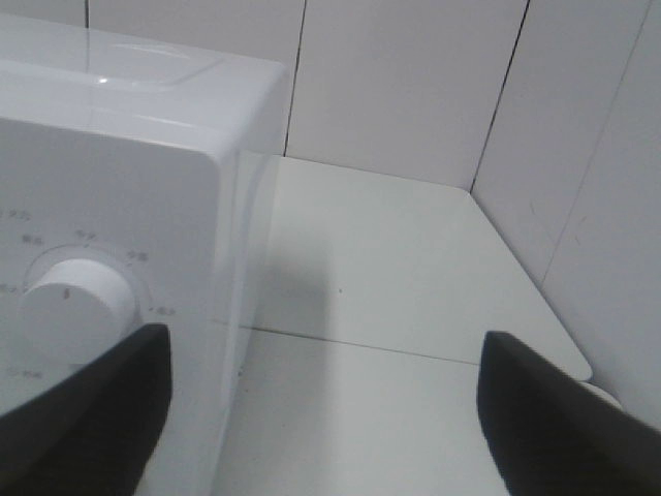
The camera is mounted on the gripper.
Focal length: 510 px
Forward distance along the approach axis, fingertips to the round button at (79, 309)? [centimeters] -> About 6.7 cm, forward only.
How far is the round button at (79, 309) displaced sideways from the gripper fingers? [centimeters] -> I'd say 9.0 cm to the left.
